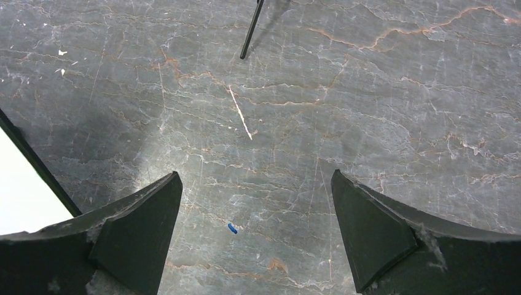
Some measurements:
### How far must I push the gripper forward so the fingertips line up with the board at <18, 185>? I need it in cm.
2.9 centimeters

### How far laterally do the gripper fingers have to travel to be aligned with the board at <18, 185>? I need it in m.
left 0.192 meters

